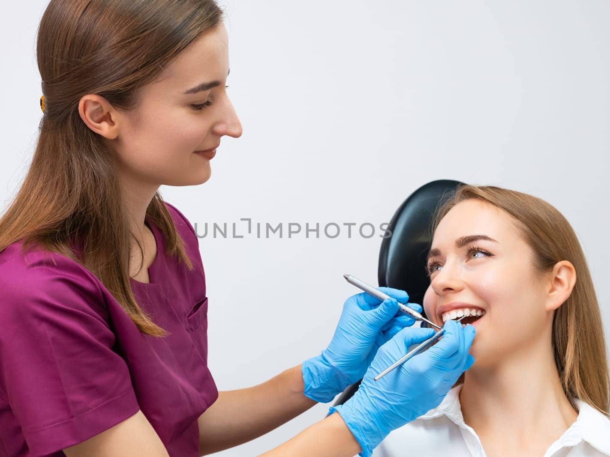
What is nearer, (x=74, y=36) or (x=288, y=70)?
(x=74, y=36)

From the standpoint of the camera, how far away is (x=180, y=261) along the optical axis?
130cm

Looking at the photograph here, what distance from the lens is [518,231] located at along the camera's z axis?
50.1 inches

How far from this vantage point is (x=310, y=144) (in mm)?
2231

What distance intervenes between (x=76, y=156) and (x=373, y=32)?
4.84 feet

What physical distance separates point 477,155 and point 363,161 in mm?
414

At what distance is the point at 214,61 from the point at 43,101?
12.6 inches

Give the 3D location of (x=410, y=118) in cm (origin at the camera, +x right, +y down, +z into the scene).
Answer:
(38, -40, 223)

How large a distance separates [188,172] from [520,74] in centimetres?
159

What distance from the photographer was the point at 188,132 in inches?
39.8

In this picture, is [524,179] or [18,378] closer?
[18,378]

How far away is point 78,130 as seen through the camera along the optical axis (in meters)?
1.03

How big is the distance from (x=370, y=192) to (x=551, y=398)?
112cm

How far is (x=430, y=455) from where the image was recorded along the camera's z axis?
128cm

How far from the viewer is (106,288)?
3.19 feet

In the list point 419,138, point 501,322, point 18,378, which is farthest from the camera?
point 419,138

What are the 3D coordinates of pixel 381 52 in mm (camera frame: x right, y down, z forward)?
(274, -633, 2223)

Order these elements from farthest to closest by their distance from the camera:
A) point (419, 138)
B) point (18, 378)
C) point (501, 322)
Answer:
1. point (419, 138)
2. point (501, 322)
3. point (18, 378)

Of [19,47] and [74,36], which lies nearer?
[74,36]

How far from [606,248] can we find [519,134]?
524mm

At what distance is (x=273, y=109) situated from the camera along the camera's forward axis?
224cm

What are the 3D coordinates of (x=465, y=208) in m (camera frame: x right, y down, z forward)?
(0.34, -0.04, 1.33)

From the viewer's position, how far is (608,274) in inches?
89.3
